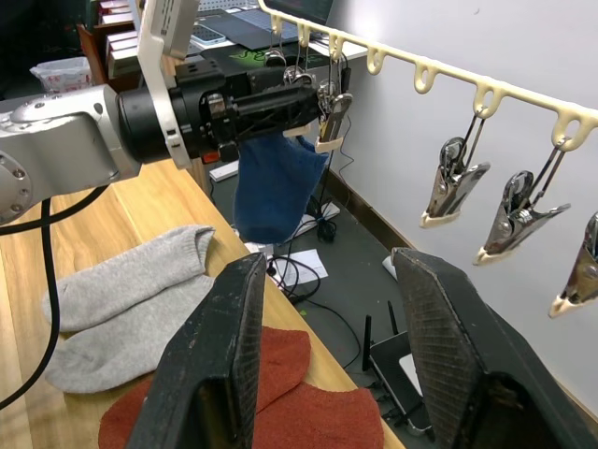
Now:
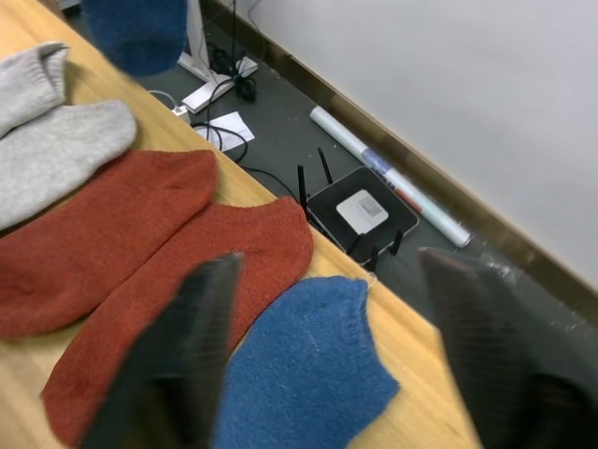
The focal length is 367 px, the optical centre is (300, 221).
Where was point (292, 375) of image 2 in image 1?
out of view
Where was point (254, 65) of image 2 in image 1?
[337, 210]
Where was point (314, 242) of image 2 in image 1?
[384, 440]
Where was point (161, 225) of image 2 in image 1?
[259, 395]
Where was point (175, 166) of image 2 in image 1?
[277, 342]
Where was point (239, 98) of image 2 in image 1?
[319, 238]
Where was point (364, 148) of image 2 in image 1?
hidden
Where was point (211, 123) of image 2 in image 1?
[291, 256]
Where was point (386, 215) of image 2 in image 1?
hidden
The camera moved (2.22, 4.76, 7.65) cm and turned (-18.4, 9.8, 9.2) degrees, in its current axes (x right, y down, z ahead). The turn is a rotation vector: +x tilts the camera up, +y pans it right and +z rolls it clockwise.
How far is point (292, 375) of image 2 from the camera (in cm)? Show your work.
In image 1: out of view, so can't triangulate
Depth ≈ 20.9 cm
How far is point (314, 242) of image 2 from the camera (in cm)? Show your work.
In image 1: (384, 440)
Lens distortion: small
Corrected for the turn = (384, 440) rotated by (18.4, -9.8, -9.2) degrees = (334, 290)
Shift in y = 290 − 242 = 48 px
Pixels from centre = 290 − 221 = 69 px
Depth = (focal length × move down − pixels from centre × move ahead) ÷ shift = (367 × 4.76 − 69 × 7.65) ÷ 48 = (1746.92 − 527.85) ÷ 48 = 1219.07 ÷ 48 = 25.4 cm
